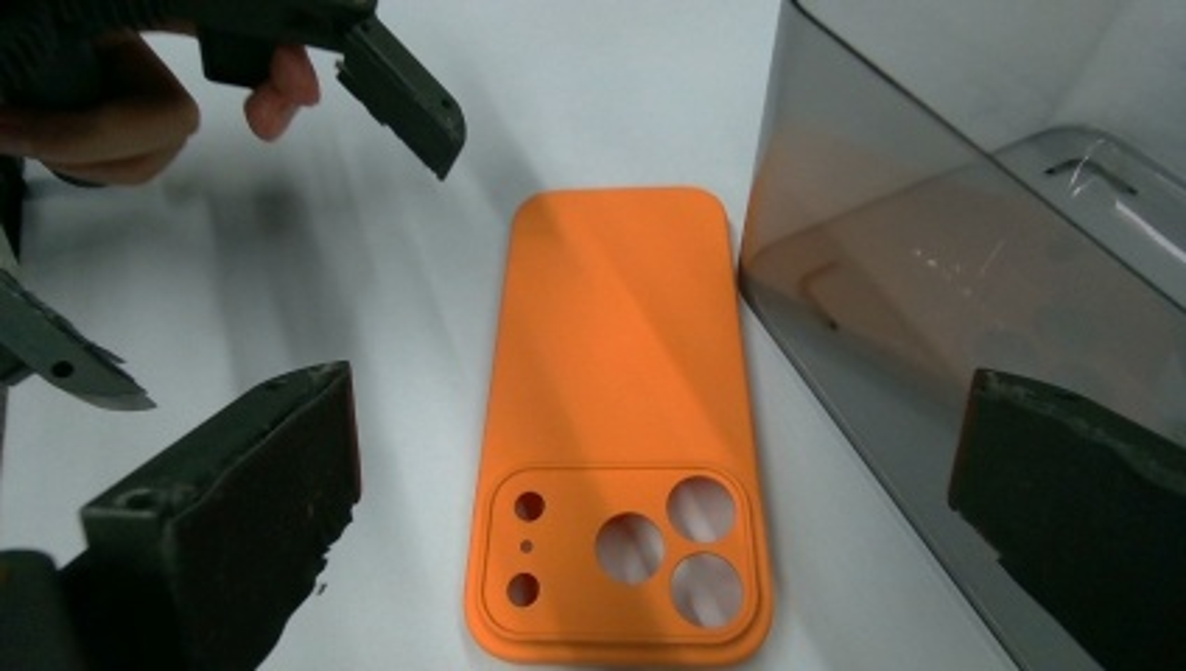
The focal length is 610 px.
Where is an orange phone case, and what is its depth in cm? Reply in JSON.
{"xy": [619, 577], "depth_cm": 15.1}
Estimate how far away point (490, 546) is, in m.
0.152
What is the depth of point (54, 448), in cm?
19.3
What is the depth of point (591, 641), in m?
0.138
